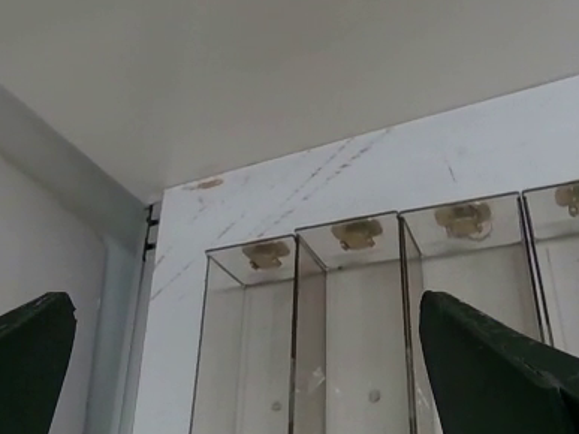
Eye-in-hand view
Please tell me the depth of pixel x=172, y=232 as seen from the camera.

around 58.8 cm

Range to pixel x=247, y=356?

around 48.0 cm

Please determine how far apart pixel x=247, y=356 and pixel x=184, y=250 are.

around 13.9 cm

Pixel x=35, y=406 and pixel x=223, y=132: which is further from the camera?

pixel x=223, y=132

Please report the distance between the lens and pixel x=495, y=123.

around 49.6 cm

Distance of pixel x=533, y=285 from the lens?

around 41.5 cm

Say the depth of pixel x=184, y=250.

around 56.9 cm

